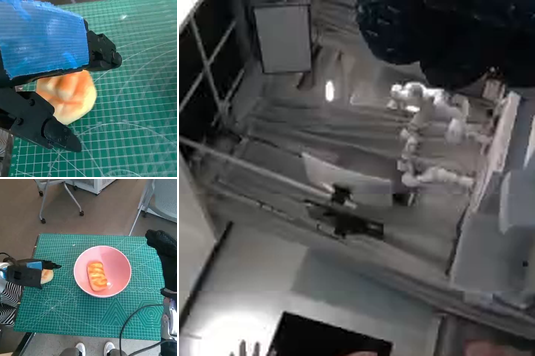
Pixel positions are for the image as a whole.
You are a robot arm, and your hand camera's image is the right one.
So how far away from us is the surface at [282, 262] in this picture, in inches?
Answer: 174.2 in.
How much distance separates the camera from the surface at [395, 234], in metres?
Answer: 4.224 m.
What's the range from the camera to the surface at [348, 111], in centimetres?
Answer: 445.7 cm.
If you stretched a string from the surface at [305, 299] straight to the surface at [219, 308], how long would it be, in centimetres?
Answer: 56.5 cm.
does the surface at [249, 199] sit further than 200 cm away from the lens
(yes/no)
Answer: Yes.
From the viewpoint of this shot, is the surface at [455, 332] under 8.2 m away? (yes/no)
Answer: Yes.
